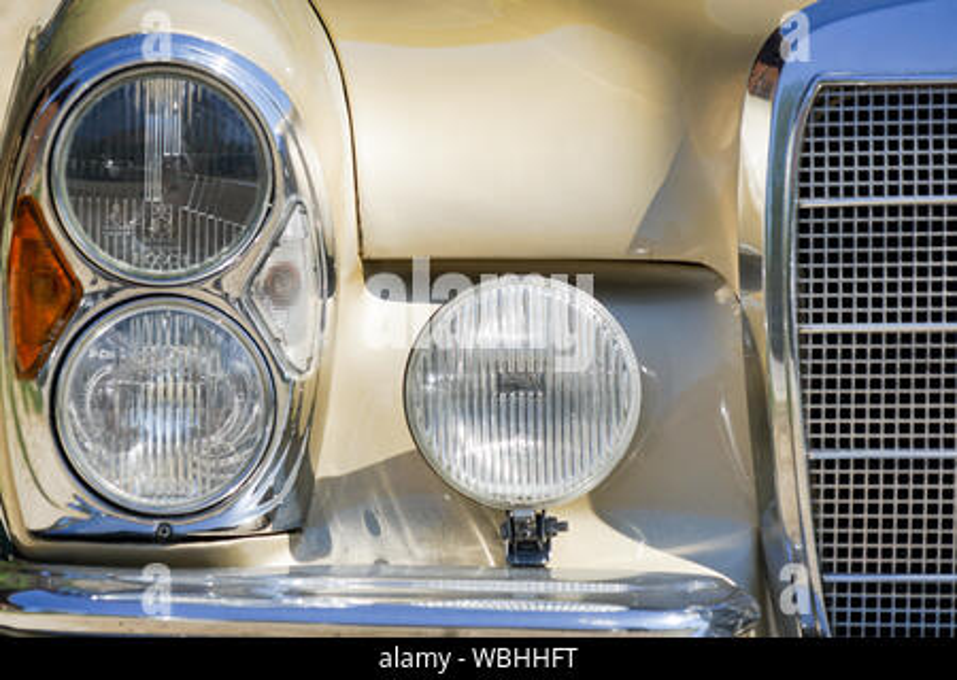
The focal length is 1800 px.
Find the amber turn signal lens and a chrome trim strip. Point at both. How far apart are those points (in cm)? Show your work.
Amber turn signal lens: pixel (37, 290), depth ≈ 112.4 cm
Chrome trim strip: pixel (777, 328), depth ≈ 117.3 cm
Difference across the image ≈ 47.1 cm
Depth difference = 117.3 - 112.4 = 4.9 cm
Total distance = √(difference across the image² + depth difference²) = √(47.1² + 4.9²) = 47.4 cm
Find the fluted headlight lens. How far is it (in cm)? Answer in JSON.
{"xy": [524, 392], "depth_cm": 113.3}
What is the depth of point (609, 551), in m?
1.170
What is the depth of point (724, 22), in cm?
119.1
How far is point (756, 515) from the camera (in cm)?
118.6
